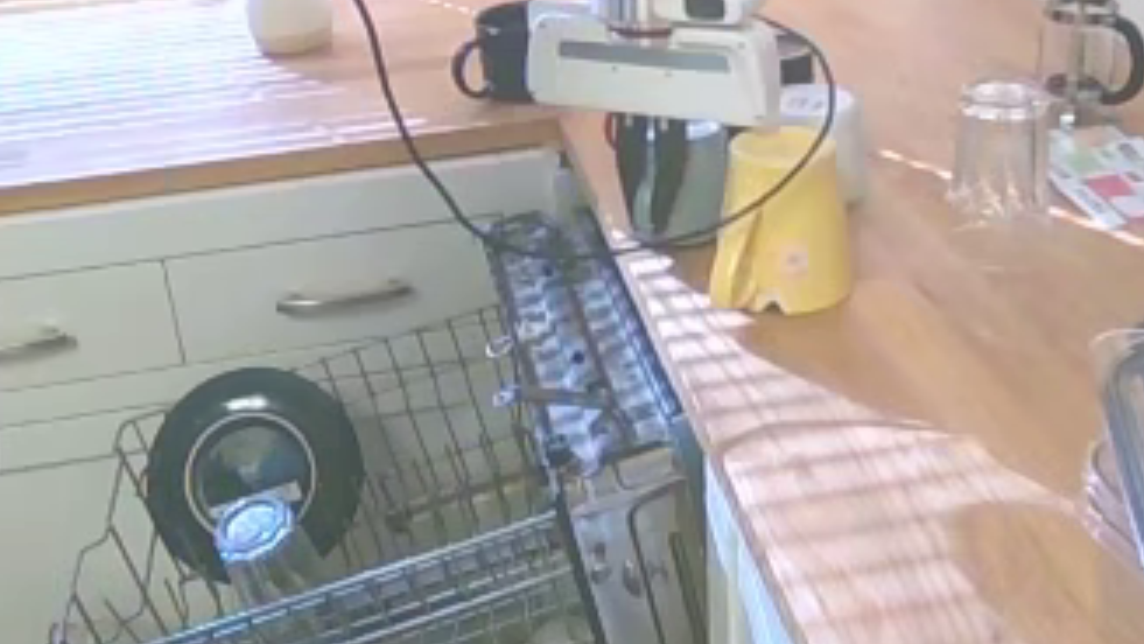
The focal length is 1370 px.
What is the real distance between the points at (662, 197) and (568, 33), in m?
0.146
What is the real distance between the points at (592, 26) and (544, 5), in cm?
5.3
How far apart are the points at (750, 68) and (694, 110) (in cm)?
6.0
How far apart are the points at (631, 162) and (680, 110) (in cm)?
6.8
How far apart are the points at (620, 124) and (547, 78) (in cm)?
6.8
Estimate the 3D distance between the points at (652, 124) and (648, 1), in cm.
10.7
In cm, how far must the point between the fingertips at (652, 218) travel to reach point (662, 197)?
3.0
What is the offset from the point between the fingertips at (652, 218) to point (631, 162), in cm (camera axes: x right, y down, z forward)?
-1.7, -4.4, -2.0
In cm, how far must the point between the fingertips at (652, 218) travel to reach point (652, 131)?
7.8
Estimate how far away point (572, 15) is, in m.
1.040
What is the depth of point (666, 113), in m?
1.037
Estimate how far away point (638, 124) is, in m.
1.051
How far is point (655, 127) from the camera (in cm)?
104.4
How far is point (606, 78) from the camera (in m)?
1.042
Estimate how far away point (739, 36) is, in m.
0.973
